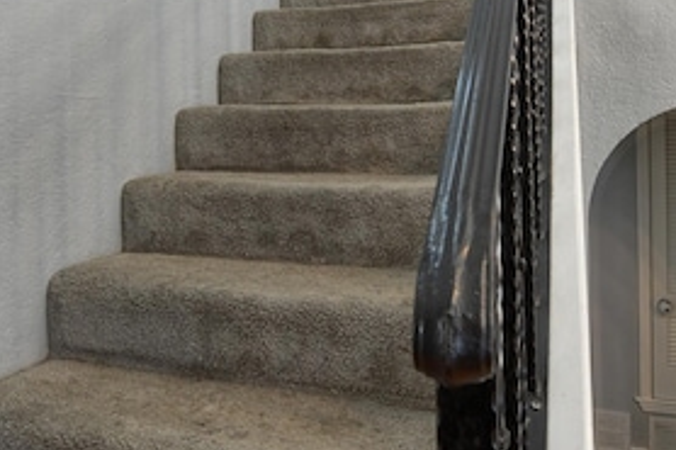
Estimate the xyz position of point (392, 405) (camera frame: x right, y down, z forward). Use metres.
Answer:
(0.09, 0.29, 1.16)

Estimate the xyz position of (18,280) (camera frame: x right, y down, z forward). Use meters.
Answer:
(-0.62, 0.10, 1.31)

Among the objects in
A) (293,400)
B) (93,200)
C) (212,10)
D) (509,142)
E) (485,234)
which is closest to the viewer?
(485,234)

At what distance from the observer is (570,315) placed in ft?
2.99

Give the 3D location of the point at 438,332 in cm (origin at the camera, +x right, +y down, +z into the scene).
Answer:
(8, 8, 51)

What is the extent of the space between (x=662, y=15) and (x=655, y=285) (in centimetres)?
232

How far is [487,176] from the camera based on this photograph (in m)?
0.57

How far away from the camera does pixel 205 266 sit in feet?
4.69

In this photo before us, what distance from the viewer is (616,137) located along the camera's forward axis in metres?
2.37

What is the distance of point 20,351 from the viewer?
1.33 m

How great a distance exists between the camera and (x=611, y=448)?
4392 mm

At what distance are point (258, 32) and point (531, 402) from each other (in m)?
1.63

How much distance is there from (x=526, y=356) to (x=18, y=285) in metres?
0.95

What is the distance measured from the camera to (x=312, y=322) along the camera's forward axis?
1.19 m

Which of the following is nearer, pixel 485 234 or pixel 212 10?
pixel 485 234

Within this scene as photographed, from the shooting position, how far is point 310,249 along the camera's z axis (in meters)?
1.45

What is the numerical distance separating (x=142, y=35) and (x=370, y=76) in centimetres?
63

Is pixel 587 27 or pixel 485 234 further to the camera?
pixel 587 27

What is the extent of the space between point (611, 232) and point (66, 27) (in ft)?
11.9

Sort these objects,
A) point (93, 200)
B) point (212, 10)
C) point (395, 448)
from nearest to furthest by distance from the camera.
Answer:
point (395, 448) < point (93, 200) < point (212, 10)

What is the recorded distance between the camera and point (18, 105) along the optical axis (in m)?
1.26

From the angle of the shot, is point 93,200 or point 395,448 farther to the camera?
point 93,200

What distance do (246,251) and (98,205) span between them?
1.18ft
